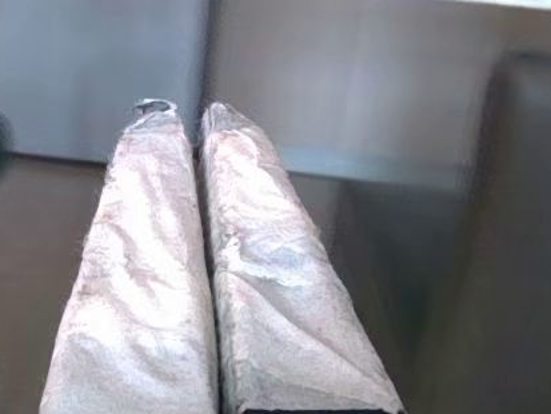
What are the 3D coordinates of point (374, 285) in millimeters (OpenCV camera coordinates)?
(74, 61, 718)

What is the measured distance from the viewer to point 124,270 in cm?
10.4

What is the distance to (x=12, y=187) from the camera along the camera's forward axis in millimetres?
2126

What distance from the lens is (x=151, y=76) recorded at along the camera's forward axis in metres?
2.206

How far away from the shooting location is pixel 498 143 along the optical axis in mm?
459

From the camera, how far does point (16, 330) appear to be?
1.571 m

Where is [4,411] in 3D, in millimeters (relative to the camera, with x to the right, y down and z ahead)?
(-437, 332, 1360)

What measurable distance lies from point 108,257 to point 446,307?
415mm

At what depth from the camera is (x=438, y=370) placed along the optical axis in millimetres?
513

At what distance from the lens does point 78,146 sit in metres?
2.273

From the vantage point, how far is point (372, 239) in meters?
0.777

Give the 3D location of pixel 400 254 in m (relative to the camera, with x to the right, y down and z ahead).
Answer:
(0.100, 0.039, 0.759)

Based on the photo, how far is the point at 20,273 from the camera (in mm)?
1765
